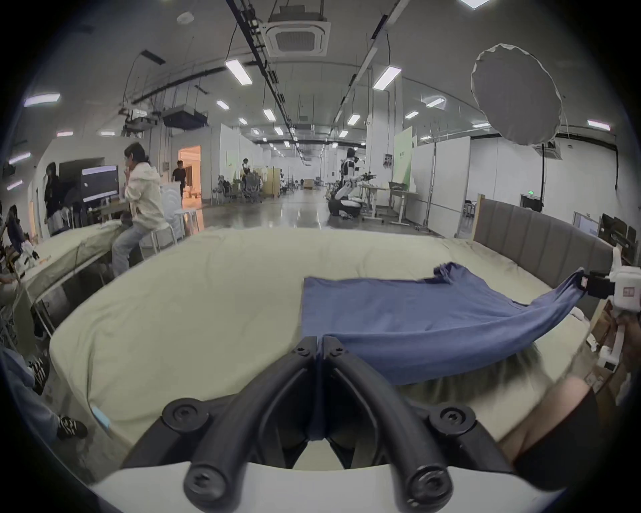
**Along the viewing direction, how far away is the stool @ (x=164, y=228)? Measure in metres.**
about 1.247 metres

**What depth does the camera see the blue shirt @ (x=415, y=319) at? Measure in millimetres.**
about 385 millimetres

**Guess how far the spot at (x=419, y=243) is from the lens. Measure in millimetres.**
about 984 millimetres

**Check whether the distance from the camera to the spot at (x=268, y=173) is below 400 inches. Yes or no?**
yes

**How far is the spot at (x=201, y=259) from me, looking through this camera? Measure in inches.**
about 25.6 inches

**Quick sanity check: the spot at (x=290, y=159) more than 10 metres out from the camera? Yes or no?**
no

